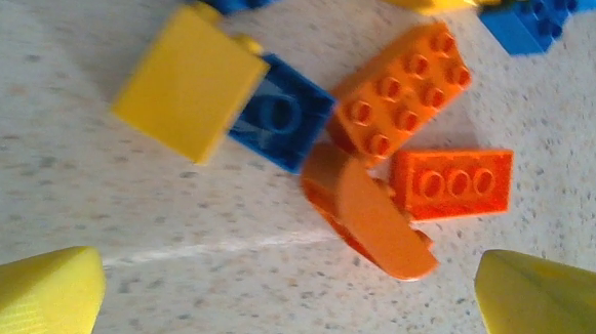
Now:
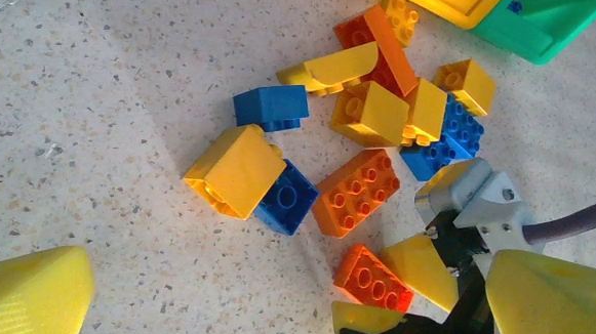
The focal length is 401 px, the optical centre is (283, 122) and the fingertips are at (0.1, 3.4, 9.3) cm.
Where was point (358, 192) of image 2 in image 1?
[396, 97]
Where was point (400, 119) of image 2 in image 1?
out of view
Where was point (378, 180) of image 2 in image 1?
[430, 74]
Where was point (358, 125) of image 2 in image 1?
out of view
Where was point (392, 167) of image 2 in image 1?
[457, 47]
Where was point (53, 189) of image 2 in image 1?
out of view
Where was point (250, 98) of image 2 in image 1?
out of view
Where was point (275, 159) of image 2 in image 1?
[241, 57]
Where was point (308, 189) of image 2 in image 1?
[316, 96]
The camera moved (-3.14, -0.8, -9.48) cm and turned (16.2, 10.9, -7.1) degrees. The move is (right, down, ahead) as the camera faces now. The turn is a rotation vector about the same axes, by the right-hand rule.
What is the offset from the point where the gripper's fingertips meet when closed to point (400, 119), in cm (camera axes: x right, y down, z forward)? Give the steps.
Match in image 1: out of view, so can't triangulate
Depth by eye ≈ 27.0 cm
Right of the camera = (x − centre x) × depth ÷ focal length = (400 − 283) × 27.0 ÷ 401 = 7.9 cm
Down from the camera = (y − centre y) × depth ÷ focal length = (119 − 122) × 27.0 ÷ 401 = -0.2 cm
From the fingertips = (right, down, depth) − fingertips = (7.9, -0.2, 27.0) − (0.1, 3.4, 9.3) = (7.8, -3.6, 17.7) cm
Is that point where the fingertips would close? no
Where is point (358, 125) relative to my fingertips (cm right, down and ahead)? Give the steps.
Match in image 1: out of view, so can't triangulate
Depth by eye ≈ 25.6 cm
Right of the camera = (x − centre x) × depth ÷ focal length = (358 − 283) × 25.6 ÷ 401 = 4.8 cm
Down from the camera = (y − centre y) × depth ÷ focal length = (125 − 122) × 25.6 ÷ 401 = 0.2 cm
From the fingertips = (right, down, depth) − fingertips = (4.8, 0.2, 25.6) − (0.1, 3.4, 9.3) = (4.7, -3.2, 16.3) cm
Is that point where the fingertips would close? no
